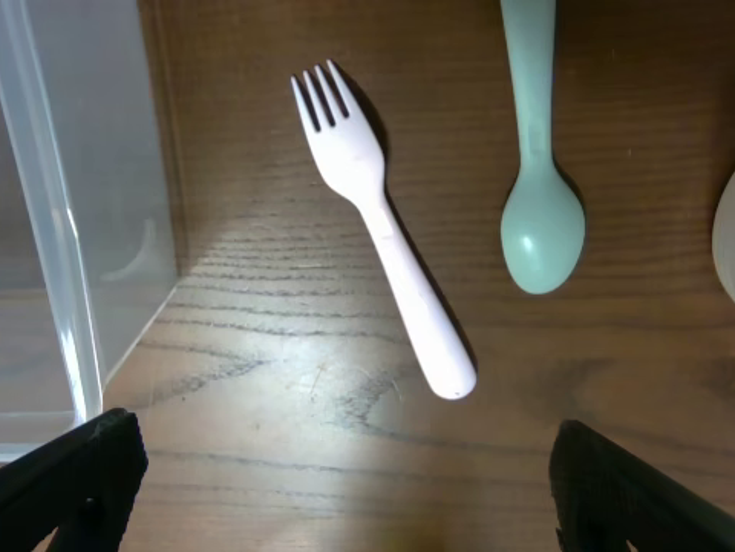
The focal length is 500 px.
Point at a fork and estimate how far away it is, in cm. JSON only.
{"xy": [349, 160], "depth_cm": 19.4}
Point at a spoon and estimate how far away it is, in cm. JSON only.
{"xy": [544, 221], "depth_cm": 19.9}
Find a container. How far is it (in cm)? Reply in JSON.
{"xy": [16, 275], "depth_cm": 23.0}
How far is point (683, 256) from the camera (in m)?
0.209
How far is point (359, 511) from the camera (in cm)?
26.6
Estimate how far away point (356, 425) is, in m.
0.248
